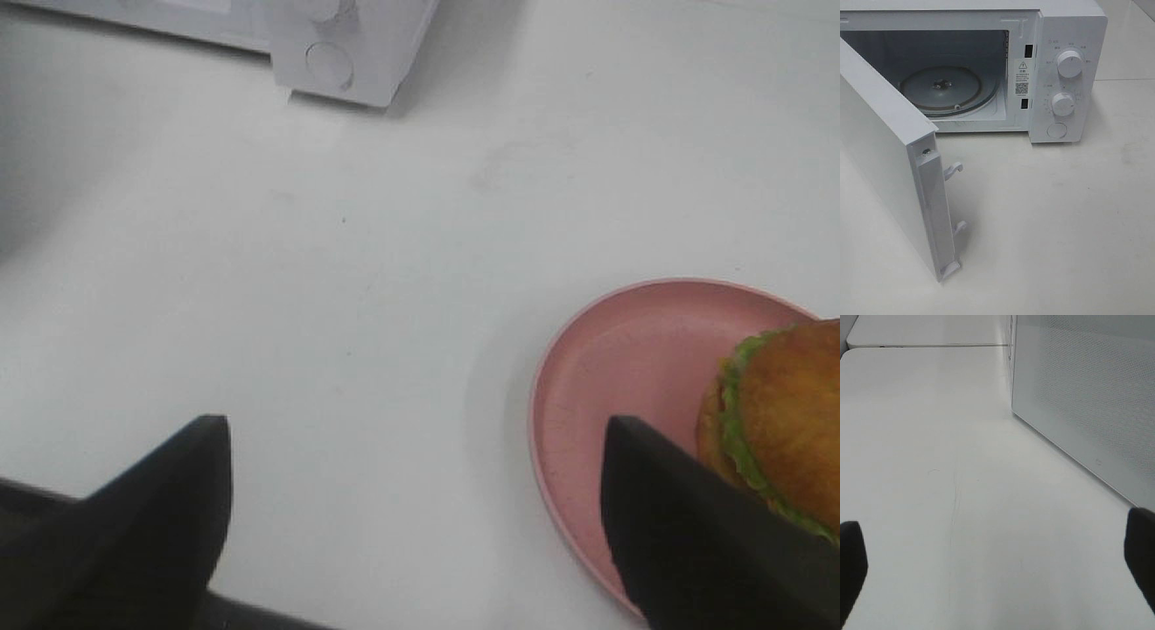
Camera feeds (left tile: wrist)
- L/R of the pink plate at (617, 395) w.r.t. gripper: right
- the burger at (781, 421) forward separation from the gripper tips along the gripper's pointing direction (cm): 12.5
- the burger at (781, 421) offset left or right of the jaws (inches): right 5.8
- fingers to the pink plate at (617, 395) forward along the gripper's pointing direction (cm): 22.2
